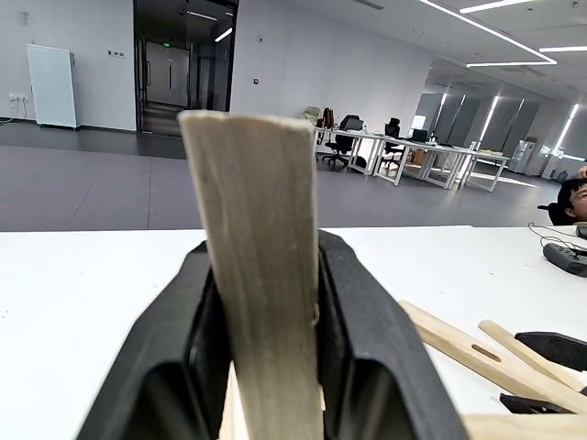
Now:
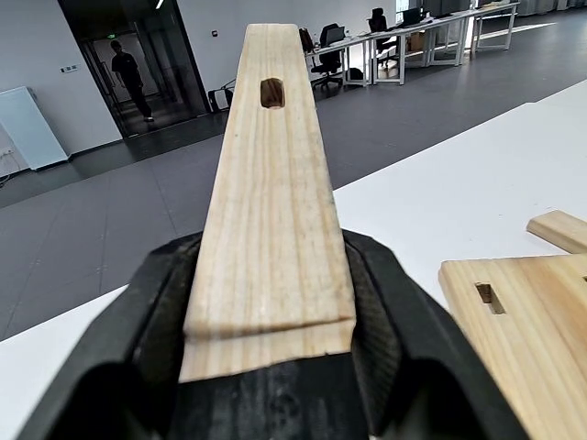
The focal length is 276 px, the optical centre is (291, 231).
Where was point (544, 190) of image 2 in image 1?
[455, 282]
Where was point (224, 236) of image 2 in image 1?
moved
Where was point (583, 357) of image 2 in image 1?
hidden
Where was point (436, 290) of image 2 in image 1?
hidden
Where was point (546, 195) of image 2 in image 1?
[454, 285]
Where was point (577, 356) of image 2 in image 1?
hidden
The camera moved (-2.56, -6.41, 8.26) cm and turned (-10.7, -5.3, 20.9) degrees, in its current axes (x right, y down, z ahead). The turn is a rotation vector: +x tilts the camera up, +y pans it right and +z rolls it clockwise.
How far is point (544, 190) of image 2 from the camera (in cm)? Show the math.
In image 1: (455, 282)
Lens distortion: small
Without the rotation = (455, 282) rotated by (10.7, 5.3, -20.9) degrees = (490, 162)
Shift in x = 490 - 544 = -54 px
Pixels from centre = 490 - 291 = 199 px
Depth = (focal length · move right - pixels from centre · move ahead) / shift = (276 · (-2.56) - 199 · 8.26) / (-54) = (-706.56 - 1643.74) / (-54) = -2350.3 / (-54) = 43.5 cm
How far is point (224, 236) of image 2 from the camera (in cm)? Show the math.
In image 1: it moved, so can't triangulate
Estimated depth ≈ 8.0 cm
